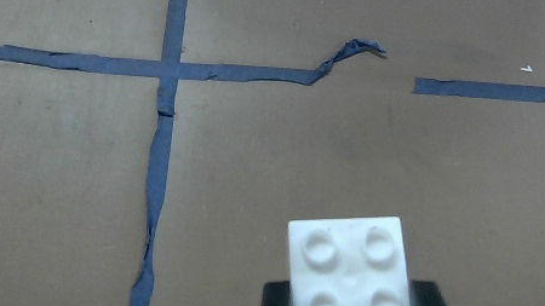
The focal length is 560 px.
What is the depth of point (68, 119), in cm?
28.5
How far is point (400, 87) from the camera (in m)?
0.314
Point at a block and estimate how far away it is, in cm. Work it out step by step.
Position in the image: (348, 263)
Edges: (290, 283), (406, 277)
Span in the image = √((406 - 290)² + (283 - 277)²) = 116 px
Physical span ≈ 3.0 cm
Depth = focal length · physical span / span in the image = 560 · 3.0 / 116 = 14.5 cm
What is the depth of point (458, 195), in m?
0.293
